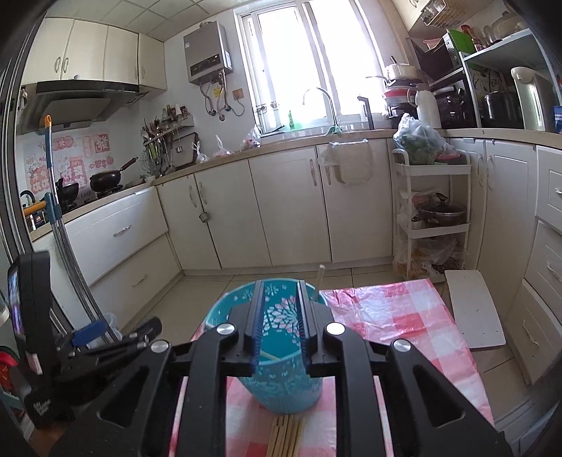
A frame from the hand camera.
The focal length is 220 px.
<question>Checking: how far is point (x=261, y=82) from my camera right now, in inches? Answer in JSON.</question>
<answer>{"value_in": 56.5}</answer>
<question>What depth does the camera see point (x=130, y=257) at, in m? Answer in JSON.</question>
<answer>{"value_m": 1.069}</answer>
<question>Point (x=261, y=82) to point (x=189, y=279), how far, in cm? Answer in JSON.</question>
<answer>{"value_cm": 167.3}</answer>
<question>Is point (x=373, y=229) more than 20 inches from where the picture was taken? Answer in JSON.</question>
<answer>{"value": true}</answer>
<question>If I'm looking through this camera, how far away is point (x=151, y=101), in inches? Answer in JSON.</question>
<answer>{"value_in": 60.4}</answer>
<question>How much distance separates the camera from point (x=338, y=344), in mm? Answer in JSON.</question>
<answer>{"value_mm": 71}</answer>
